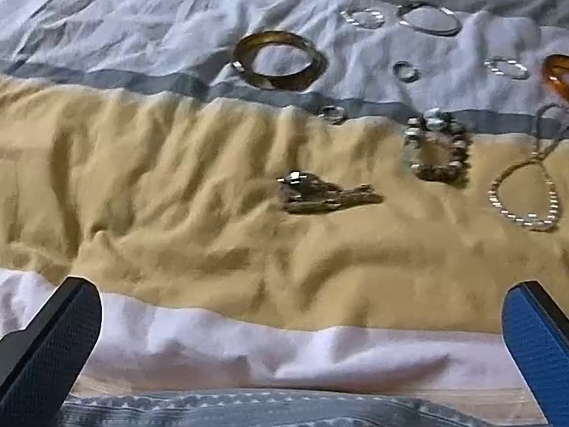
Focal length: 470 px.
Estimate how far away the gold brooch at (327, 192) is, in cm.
30.2
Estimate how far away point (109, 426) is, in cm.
17.7
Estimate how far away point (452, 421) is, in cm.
18.3
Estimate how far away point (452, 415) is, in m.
0.185
